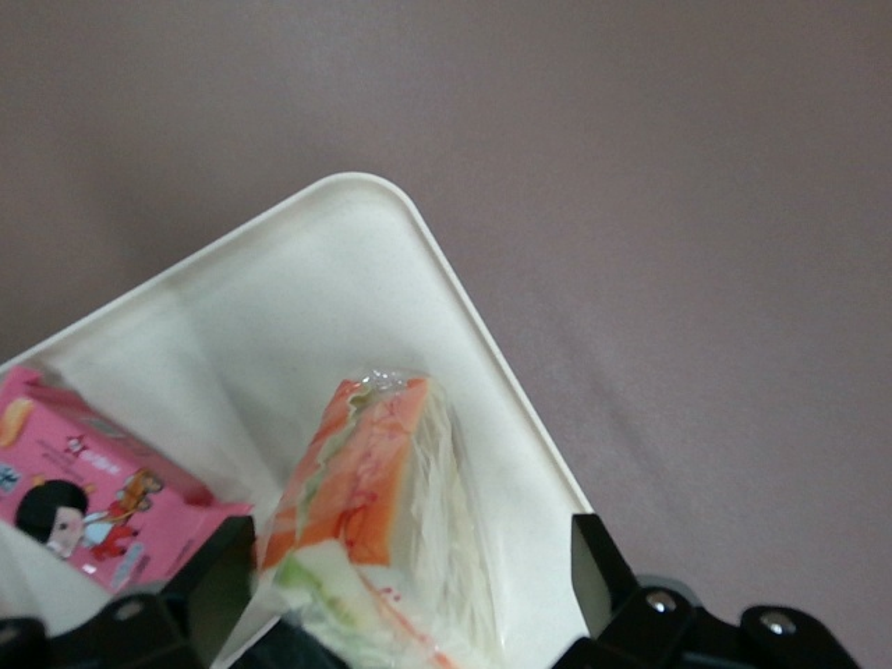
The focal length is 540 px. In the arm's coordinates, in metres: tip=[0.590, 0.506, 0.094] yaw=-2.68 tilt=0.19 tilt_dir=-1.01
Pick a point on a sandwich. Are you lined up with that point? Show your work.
Sandwich: pixel (378, 517)
Spot straight below the gripper: (418, 519)
Error right in the picture ≈ -0.009 m
Error up in the picture ≈ 0.004 m
Picture right, in the arm's axes = (cos(yaw), sin(yaw)) = (cos(-2.68), sin(-2.68)) = (-0.895, -0.445)
Picture up, in the arm's axes = (-sin(yaw), cos(yaw)) = (0.445, -0.895)
Move = error right × picture right + error up × picture up = -0.009 × (-0.895, -0.445) + 0.004 × (0.445, -0.895) = (0.010, 0.000) m
Goal = tip + move = (0.590, 0.506) + (0.010, 0.000) = (0.600, 0.506) m
Length of the move = √(0.010² + 0.000²) = 0.010 m
Lined up (within 0.02 m)? 0.010 < 0.02, so yes
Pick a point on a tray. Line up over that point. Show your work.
Tray: pixel (460, 336)
Spot straight below the gripper: (418, 519)
Error right in the picture ≈ 0.012 m
Error up in the picture ≈ 0.059 m
Picture right, in the arm's axes = (cos(yaw), sin(yaw)) = (cos(-2.68), sin(-2.68)) = (-0.895, -0.445)
Picture up, in the arm's axes = (-sin(yaw), cos(yaw)) = (0.445, -0.895)
Move = error right × picture right + error up × picture up = 0.012 × (-0.895, -0.445) + 0.059 × (0.445, -0.895) = (0.016, -0.058) m
Goal = tip + move = (0.590, 0.506) + (0.016, -0.058) = (0.606, 0.448) m
Length of the move = √(0.016² + (-0.058)²) = 0.060 m
Lined up already (within 0.02 m)? 0.060 ≥ 0.02, so no
